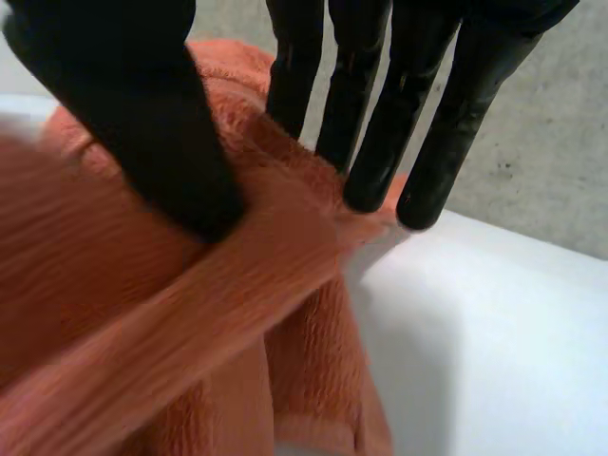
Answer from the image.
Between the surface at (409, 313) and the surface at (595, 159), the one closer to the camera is the surface at (409, 313).
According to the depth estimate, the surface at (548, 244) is 462 mm from the camera.
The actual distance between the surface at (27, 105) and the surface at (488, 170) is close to 663 mm.
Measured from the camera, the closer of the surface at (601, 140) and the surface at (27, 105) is the surface at (601, 140).
